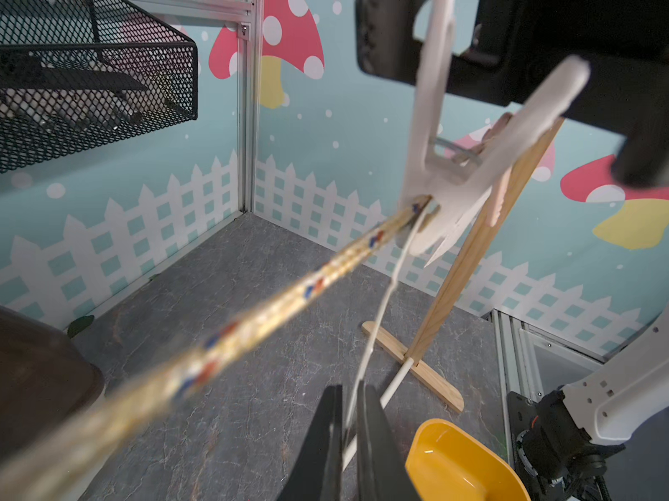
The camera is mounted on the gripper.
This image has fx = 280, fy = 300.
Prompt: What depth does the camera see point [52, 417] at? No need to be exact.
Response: 25 cm

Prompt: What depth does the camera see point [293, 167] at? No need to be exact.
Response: 73 cm

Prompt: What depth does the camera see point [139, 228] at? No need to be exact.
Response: 55 cm

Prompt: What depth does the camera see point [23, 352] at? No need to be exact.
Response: 23 cm

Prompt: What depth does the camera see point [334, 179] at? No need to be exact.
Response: 69 cm

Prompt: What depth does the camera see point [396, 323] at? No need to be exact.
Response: 61 cm

